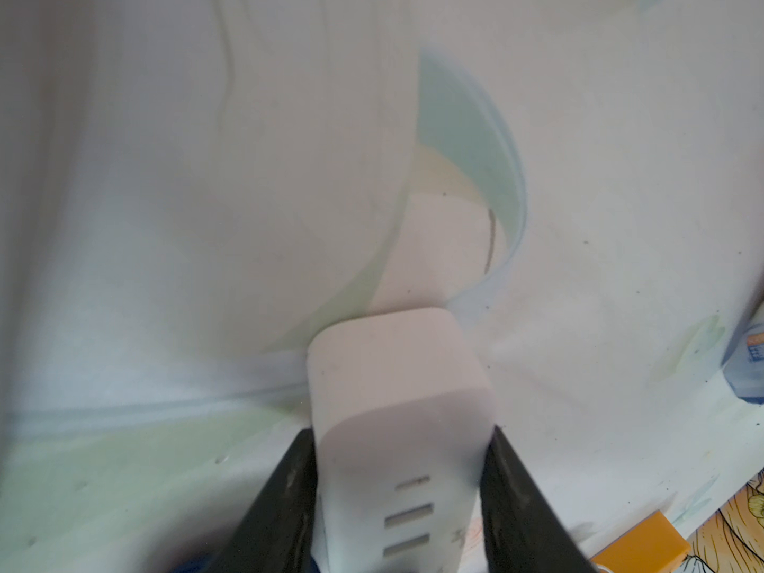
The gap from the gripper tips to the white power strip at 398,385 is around 3 cm.
